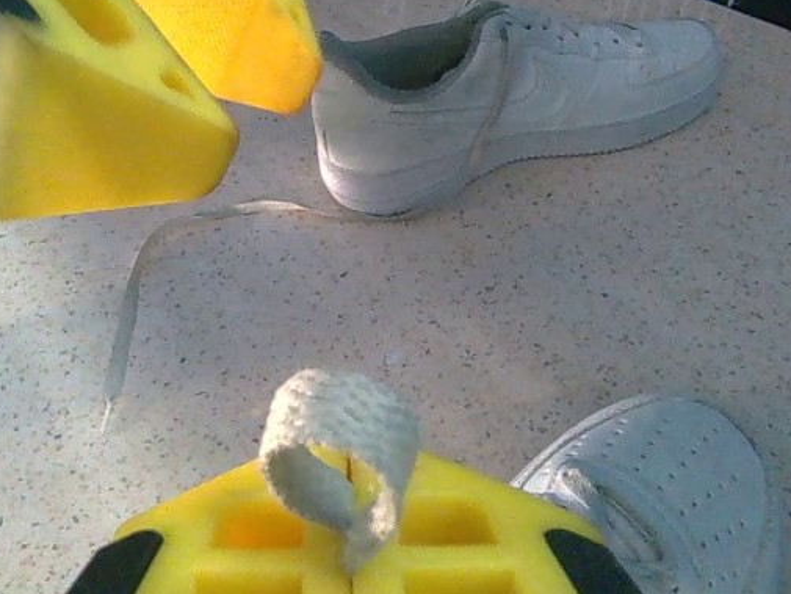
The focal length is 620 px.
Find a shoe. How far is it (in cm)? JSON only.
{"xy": [422, 108], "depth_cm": 33.8}
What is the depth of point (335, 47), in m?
0.33
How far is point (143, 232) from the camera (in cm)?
41.4
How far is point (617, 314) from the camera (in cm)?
33.2
